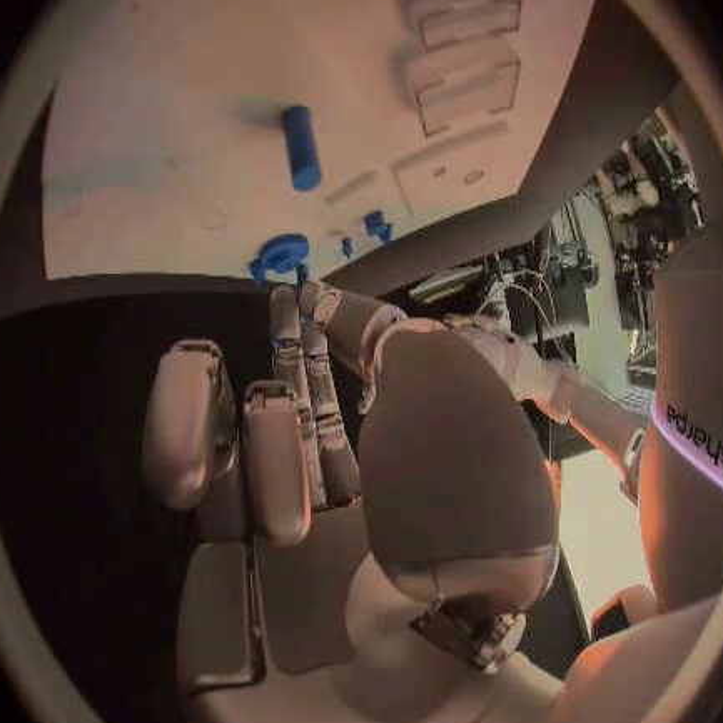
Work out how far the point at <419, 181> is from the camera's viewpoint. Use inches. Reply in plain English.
Relative to the camera, the point at <419, 181> sits at a depth of 7.8 in.

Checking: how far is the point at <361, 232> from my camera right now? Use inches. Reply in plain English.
Looking through the camera, the point at <361, 232> is about 11.5 in away.

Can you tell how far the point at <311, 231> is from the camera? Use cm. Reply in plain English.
The point at <311, 231> is at a depth of 24.6 cm.

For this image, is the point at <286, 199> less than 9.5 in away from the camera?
Yep.

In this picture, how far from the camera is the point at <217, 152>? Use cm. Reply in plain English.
The point at <217, 152> lies at roughly 9.9 cm from the camera.

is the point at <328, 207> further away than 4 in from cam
Yep.

